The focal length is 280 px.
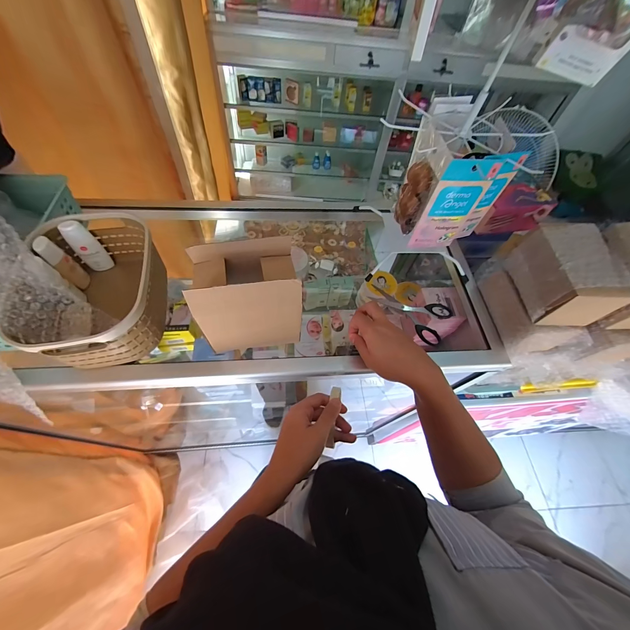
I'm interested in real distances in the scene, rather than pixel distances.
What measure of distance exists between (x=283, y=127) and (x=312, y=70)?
0.311 meters

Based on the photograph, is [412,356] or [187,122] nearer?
[412,356]

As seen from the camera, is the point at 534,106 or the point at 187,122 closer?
the point at 187,122

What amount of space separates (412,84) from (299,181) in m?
0.832

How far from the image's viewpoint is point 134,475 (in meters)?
1.014

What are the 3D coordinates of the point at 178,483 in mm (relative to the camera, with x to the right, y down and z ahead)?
(-589, 725, 1198)

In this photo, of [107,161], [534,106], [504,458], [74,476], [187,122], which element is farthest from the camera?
[534,106]

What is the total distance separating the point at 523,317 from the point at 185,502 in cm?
135.0

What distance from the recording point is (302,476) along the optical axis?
33.0cm

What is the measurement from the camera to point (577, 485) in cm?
128.3

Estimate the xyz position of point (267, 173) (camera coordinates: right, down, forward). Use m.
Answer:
(-0.319, -0.941, 1.849)

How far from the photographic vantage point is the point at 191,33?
1.030m

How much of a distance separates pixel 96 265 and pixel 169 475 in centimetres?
110.4

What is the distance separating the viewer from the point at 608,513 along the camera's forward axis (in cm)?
117.7

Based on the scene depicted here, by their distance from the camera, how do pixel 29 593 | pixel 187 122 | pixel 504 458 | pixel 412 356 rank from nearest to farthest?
pixel 412 356 < pixel 29 593 < pixel 187 122 < pixel 504 458

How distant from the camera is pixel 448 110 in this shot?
41.2 cm

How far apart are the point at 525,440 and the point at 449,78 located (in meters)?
1.812

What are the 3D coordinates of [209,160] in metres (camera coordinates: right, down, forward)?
(-0.482, -0.707, 1.267)

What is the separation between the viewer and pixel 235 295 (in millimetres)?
317

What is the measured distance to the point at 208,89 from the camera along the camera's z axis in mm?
1215

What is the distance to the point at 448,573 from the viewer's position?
0.211 metres

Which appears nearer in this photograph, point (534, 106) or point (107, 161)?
point (107, 161)

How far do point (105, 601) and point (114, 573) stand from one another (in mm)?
69
